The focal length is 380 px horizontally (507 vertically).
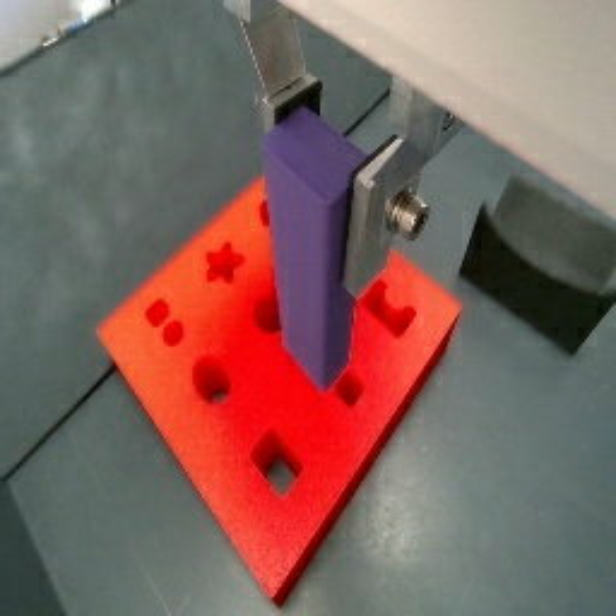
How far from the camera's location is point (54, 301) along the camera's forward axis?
34.4cm

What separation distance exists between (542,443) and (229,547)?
0.271 metres

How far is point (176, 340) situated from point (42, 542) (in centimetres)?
16.2

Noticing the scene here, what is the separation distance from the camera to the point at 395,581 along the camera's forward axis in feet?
0.924

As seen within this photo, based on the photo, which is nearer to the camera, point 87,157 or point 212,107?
point 87,157

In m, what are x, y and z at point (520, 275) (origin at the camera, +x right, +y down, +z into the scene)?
(0.207, -0.025, 0.351)

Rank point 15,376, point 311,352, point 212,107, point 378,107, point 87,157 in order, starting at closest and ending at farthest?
point 311,352, point 15,376, point 87,157, point 212,107, point 378,107

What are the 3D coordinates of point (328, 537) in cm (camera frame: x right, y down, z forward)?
(2.2, 13.5, 29.7)

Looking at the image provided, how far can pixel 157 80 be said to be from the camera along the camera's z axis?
0.386 metres

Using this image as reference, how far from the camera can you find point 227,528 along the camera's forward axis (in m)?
0.258

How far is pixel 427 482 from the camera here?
312 mm

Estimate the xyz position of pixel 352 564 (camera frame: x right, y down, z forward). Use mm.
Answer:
(40, 146, 288)

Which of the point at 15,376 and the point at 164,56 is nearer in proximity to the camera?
the point at 15,376

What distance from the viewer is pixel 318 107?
0.143 meters

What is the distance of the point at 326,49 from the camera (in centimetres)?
48.9

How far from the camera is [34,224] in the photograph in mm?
335

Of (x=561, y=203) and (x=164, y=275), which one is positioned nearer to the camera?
(x=164, y=275)

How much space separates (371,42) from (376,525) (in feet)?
0.933

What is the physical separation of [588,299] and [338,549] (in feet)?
0.857

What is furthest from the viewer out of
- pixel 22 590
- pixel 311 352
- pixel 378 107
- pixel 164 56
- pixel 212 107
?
pixel 378 107

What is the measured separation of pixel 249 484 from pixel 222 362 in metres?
0.081

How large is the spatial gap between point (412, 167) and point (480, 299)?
317 mm

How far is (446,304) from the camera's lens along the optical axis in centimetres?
32.9
